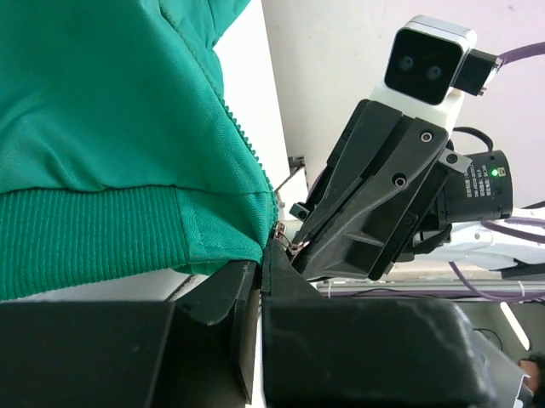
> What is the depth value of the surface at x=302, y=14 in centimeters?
roughly 66.6 cm
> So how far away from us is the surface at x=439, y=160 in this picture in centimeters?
roughly 21.5 cm
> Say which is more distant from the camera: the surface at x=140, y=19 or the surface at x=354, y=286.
the surface at x=354, y=286
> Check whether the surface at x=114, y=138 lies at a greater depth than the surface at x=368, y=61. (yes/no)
no
